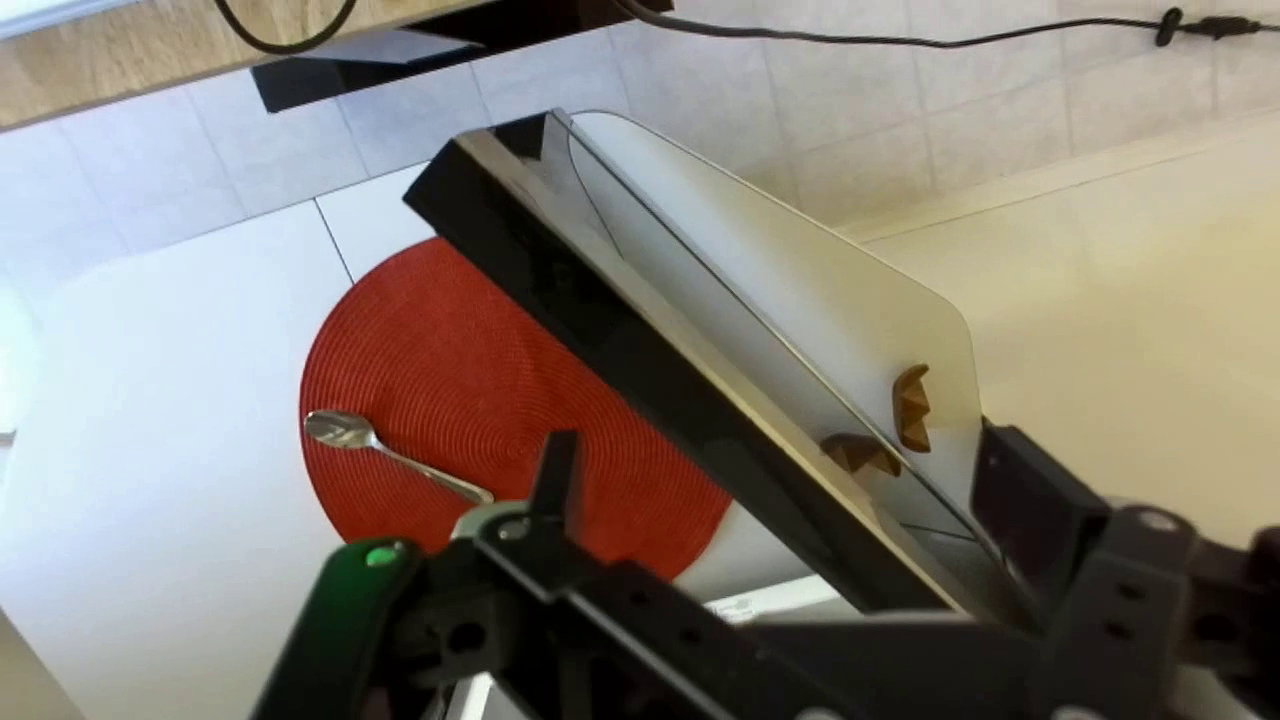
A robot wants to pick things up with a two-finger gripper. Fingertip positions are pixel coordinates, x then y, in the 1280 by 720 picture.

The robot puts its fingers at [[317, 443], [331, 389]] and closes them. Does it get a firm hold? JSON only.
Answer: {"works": true}

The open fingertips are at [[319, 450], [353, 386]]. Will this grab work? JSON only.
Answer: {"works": true}

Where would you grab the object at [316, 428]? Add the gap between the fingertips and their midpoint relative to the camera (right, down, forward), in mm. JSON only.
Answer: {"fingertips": [[349, 450], [367, 405]], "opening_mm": 48, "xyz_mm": [-238, 54, 612]}

